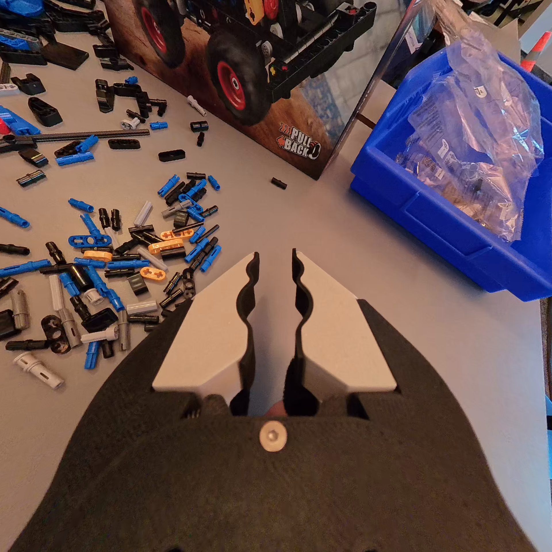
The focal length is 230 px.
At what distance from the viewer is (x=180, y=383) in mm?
63

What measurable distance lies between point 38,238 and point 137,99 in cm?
16.0

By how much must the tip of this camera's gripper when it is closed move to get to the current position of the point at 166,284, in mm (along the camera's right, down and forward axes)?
(-76, 20, 6)

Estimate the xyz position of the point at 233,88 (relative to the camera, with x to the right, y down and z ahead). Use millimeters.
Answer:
(-40, -178, 219)

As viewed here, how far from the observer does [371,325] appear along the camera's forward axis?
0.082 meters

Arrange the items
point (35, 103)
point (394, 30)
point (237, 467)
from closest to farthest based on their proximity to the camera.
point (237, 467)
point (394, 30)
point (35, 103)

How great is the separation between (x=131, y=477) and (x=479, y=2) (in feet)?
5.019

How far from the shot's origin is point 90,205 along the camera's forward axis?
16.3cm

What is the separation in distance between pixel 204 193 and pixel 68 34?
24.7cm

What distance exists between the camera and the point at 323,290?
9.9cm

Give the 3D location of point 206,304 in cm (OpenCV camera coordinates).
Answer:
(-2.7, 1.1, 9.1)

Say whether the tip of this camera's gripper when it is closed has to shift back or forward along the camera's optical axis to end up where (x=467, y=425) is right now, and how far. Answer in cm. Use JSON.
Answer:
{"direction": "back", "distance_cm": 9.7}

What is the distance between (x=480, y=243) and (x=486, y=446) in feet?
0.517

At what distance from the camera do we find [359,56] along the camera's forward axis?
0.533 feet

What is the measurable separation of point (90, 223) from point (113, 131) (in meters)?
0.099

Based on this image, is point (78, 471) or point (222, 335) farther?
point (222, 335)

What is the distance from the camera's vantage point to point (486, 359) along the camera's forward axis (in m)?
0.205

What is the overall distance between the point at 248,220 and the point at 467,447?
0.186 m

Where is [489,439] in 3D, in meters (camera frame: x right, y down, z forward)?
(0.158, 0.121, 0.172)

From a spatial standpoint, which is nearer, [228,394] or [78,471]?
[78,471]

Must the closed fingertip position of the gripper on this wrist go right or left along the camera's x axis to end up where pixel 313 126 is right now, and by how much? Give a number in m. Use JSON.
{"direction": "right", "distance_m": 0.034}

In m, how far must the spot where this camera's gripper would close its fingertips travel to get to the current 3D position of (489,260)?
0.196

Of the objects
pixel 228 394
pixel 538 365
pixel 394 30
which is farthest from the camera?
pixel 538 365

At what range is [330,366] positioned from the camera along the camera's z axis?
0.068 metres

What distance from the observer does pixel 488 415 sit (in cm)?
18.1

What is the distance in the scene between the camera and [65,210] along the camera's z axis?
16.2 centimetres

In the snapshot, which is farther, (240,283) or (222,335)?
(240,283)
